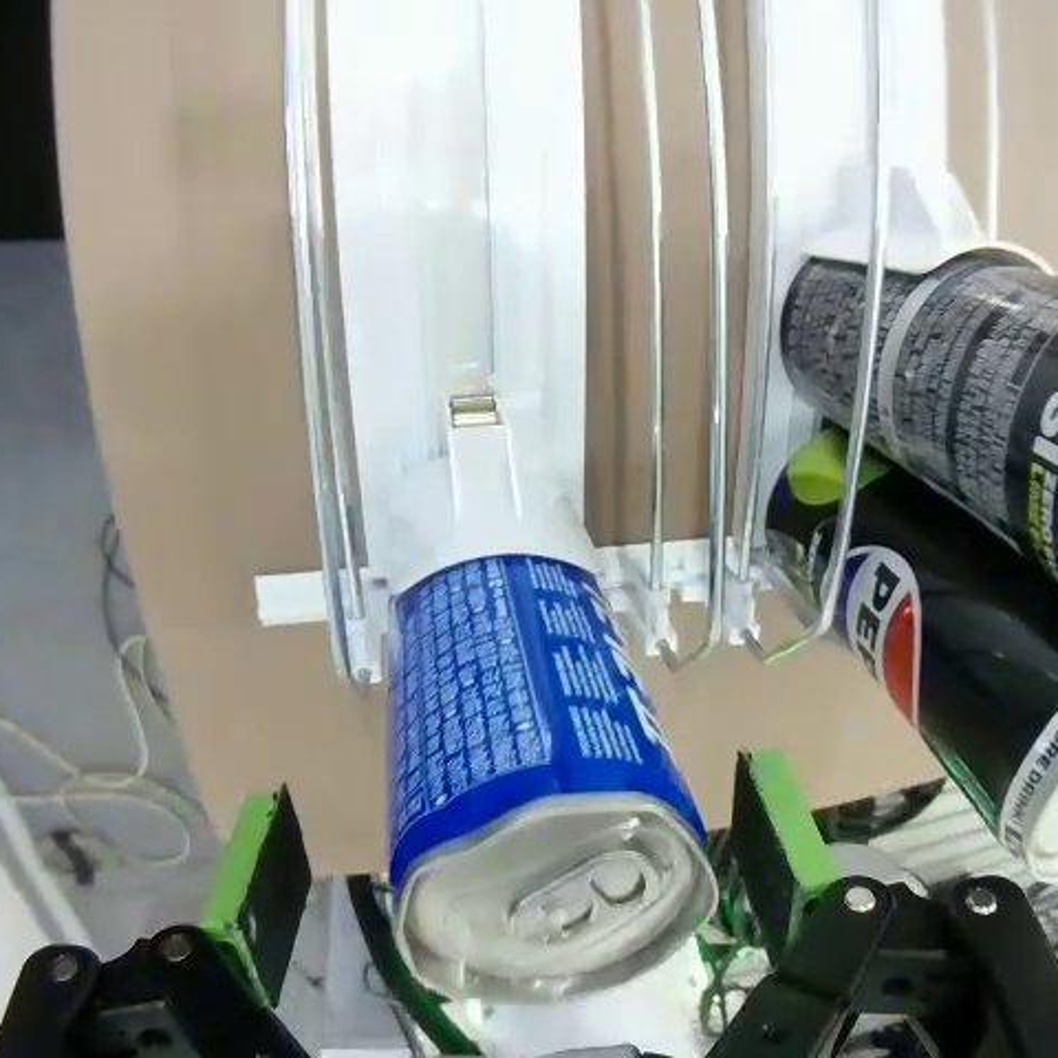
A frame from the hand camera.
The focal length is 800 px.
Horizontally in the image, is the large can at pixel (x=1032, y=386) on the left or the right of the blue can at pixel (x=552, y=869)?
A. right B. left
A.
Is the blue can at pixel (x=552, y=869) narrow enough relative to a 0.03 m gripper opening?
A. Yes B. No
B.
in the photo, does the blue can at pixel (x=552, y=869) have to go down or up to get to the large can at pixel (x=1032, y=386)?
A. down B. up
B.
